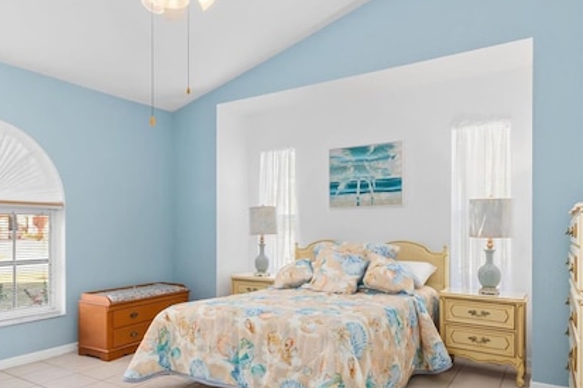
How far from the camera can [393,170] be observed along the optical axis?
447 cm

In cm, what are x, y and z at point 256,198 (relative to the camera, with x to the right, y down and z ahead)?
(-43, 6, 535)

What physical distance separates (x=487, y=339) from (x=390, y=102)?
2400 millimetres

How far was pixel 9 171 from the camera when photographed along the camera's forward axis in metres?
3.79

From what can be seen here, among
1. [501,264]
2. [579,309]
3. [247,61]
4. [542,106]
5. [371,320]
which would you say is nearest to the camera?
[579,309]

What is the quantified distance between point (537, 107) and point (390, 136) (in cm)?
145

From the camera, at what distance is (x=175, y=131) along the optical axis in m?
5.36

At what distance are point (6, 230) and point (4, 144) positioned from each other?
2.48ft

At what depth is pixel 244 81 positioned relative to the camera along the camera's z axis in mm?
4867

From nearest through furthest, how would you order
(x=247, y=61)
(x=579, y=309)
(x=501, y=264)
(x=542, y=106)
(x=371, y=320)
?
(x=579, y=309)
(x=371, y=320)
(x=542, y=106)
(x=501, y=264)
(x=247, y=61)

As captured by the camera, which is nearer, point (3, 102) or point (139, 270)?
point (3, 102)

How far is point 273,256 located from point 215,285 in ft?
2.45

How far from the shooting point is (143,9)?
11.6 feet

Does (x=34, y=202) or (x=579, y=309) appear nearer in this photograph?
(x=579, y=309)

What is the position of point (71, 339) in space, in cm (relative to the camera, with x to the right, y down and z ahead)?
(-215, 142, 412)

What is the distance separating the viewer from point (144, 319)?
4268mm

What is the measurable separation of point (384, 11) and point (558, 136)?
1.76 metres

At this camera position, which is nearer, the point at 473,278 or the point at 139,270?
the point at 473,278

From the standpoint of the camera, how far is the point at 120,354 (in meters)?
3.99

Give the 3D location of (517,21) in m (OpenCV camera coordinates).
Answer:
(1.63, -1.23, 3.41)

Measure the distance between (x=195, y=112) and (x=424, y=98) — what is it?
8.24 ft

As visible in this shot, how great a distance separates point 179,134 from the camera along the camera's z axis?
5322 millimetres

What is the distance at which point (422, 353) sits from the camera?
11.0ft
